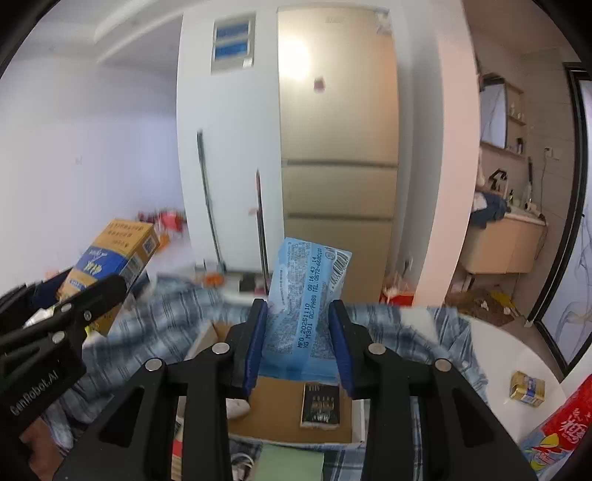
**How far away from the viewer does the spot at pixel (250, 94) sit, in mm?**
1260

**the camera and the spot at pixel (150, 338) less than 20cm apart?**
No

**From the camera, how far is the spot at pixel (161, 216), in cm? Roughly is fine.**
262

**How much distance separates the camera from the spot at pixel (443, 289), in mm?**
1188

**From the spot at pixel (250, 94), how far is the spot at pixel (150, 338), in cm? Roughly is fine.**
152

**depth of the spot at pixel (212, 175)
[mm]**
1550

